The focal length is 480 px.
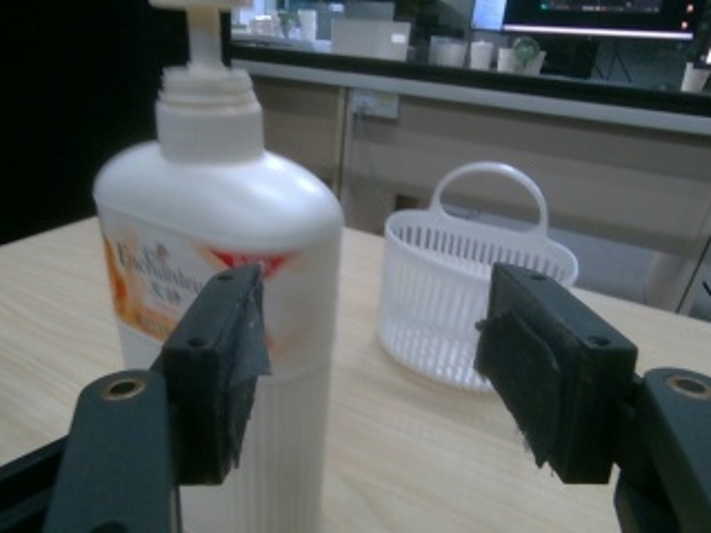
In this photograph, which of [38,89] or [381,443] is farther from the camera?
[38,89]

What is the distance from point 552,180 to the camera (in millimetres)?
1503

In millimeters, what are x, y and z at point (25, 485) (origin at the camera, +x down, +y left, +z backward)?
(28, 42, -59)

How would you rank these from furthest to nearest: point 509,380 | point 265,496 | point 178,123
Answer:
point 265,496 → point 178,123 → point 509,380

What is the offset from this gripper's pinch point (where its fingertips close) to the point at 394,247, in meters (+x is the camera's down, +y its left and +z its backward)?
(-0.020, -0.023, -0.225)

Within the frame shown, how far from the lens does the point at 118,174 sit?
156mm

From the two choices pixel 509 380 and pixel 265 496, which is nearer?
pixel 509 380

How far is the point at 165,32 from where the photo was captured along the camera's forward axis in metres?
1.351

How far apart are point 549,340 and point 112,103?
4.996 ft

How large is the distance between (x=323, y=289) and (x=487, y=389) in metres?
0.226

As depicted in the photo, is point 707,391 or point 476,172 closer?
point 707,391

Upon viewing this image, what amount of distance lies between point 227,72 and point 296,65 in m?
1.192

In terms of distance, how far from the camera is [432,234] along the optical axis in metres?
0.394

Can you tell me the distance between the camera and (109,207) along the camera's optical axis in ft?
0.514

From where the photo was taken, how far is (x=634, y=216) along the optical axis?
145.3cm

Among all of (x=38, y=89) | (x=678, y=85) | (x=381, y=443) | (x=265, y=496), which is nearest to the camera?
(x=265, y=496)

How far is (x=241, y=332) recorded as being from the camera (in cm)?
8.2

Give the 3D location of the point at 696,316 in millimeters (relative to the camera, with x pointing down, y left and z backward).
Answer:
(175, -1188, -1733)

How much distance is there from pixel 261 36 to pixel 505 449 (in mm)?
1948

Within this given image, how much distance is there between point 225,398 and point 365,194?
178.4 centimetres

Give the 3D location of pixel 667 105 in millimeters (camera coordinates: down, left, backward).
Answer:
(-316, -611, -972)

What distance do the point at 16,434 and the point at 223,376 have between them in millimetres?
284

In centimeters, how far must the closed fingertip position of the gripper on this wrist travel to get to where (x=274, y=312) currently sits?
5.3

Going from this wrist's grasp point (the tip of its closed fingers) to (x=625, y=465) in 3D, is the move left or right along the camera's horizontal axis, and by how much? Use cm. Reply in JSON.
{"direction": "right", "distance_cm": 3.5}

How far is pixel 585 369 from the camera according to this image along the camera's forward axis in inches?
2.79

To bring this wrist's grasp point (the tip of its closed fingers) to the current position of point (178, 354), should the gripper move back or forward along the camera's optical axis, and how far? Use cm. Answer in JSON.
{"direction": "back", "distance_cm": 4.5}

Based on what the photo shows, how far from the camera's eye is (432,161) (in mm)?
1646
